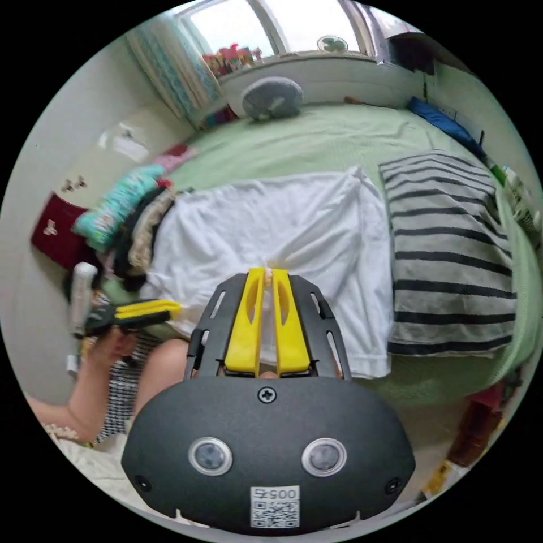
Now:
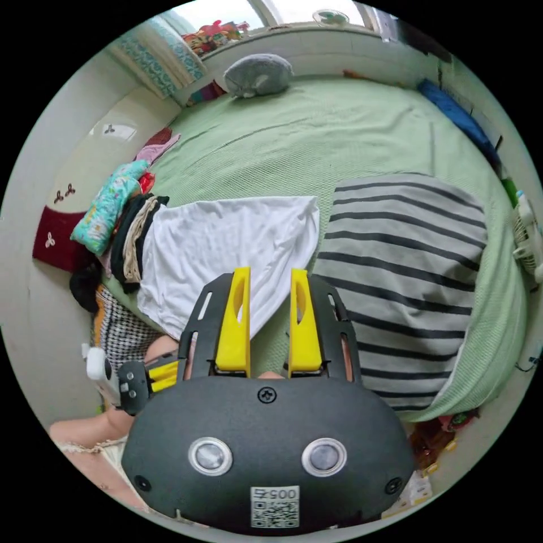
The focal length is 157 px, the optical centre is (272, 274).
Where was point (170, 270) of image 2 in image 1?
[196, 248]
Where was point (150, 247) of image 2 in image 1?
[170, 229]
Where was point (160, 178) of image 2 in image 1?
[179, 181]
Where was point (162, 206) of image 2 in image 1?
[187, 194]
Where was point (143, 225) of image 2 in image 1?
[161, 212]
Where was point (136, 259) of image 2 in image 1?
[147, 245]
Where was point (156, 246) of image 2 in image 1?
[180, 225]
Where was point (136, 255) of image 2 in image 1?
[148, 241]
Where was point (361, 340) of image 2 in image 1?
[463, 257]
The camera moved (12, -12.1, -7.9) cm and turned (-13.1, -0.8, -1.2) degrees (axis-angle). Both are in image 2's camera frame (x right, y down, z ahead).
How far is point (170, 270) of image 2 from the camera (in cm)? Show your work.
Same point in image 1: (196, 248)
Lens distortion: too large to triangulate
Depth ≈ 39.1 cm
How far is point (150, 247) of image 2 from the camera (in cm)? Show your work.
Same point in image 1: (170, 229)
Lens distortion: too large to triangulate
Depth ≈ 41.7 cm
